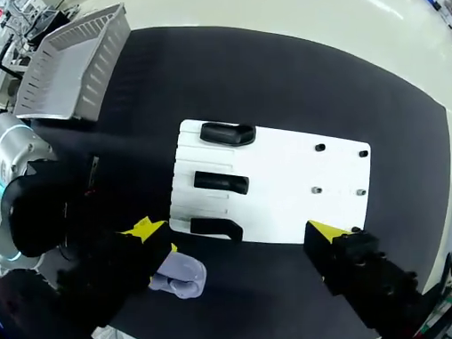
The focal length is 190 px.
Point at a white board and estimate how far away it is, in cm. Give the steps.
Location: (283, 165)
Endpoints: (264, 242), (277, 129)
Size in pixels = √((277 - 264)² + (242 - 129)²) = 114 px
Actual size ≈ 15.6 cm
Depth = focal length · actual size / size in pixels = 190 · 15.6 / 114 = 26.0 cm
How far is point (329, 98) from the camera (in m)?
0.268
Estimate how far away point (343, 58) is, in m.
0.280
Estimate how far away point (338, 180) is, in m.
0.250
